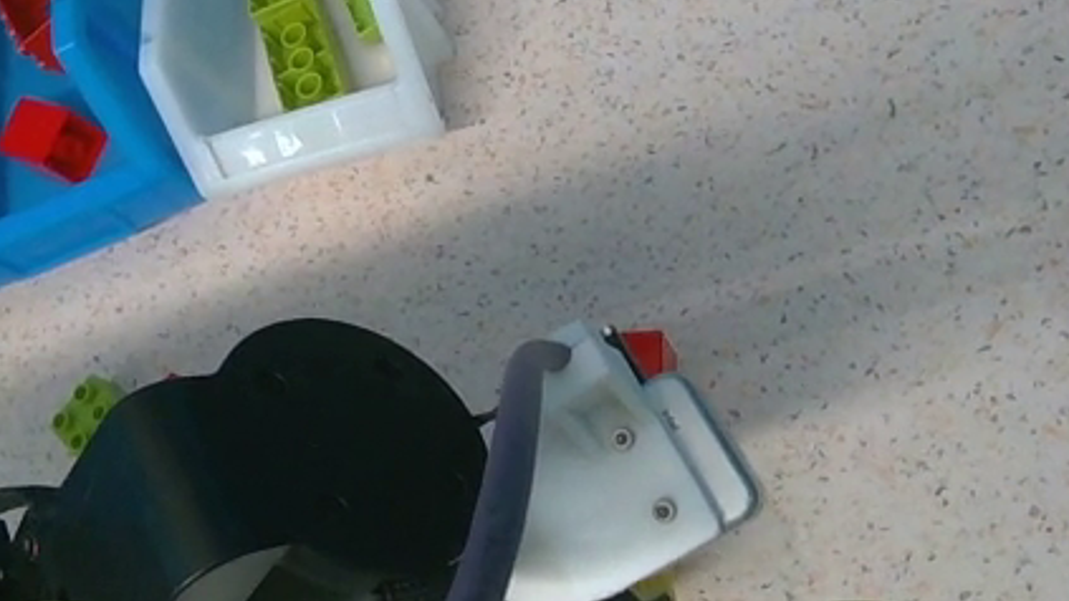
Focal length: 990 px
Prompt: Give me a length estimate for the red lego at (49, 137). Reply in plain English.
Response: Tip to tip, the red lego at (49, 137) measures about 1.9 in.

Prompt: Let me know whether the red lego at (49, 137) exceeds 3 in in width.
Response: no

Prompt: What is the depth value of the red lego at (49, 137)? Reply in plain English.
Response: The red lego at (49, 137) appears at a camera distance of 19.8 in.

